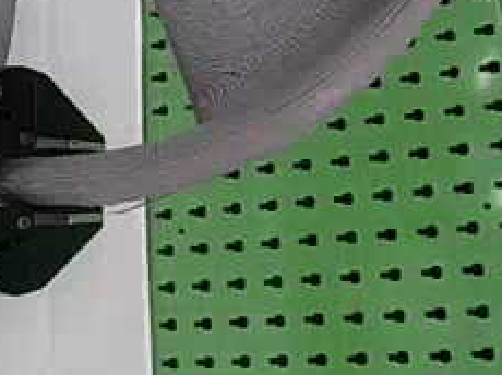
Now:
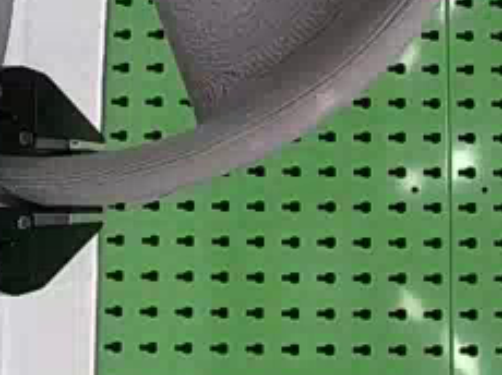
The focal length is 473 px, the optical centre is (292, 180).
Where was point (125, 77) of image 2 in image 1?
[165, 119]
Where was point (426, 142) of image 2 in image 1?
[495, 151]
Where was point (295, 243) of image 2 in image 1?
[356, 278]
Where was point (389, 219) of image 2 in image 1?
[461, 242]
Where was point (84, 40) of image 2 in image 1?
[121, 88]
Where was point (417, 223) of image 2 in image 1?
[495, 245]
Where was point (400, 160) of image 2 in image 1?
[466, 174]
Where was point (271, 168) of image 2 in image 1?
[321, 198]
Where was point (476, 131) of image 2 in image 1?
out of view
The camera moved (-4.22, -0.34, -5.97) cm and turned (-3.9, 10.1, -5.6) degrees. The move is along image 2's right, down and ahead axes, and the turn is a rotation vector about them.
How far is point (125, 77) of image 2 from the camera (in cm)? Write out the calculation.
Same point in image 1: (165, 119)
Lens distortion: small
Corrected for the turn = (165, 119) rotated by (3.9, -10.1, 5.6) degrees = (77, 63)
Shift in x = 77 - 125 = -48 px
Pixels from centre = 77 - 292 = -215 px
Depth = (focal length × move right - pixels from centre × move ahead) / shift = (473 × (-4.22) - (-215) × (-5.97)) / (-48) = (-1996.06 - 1283.55) / (-48) = -3279.61 / (-48) = 68.3 cm
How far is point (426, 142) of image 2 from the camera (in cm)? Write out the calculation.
Same point in image 1: (495, 151)
Lens distortion: small
Corrected for the turn = (495, 151) rotated by (3.9, -10.1, 5.6) degrees = (406, 136)
Shift in x = 406 - 426 = -20 px
Pixels from centre = 406 - 292 = 114 px
Depth = (focal length × move right - pixels from centre × move ahead) / shift = (473 × (-4.22) - 114 × (-5.97)) / (-20) = (-1996.06 - (-680.58)) / (-20) = -1315.48 / (-20) = 65.8 cm
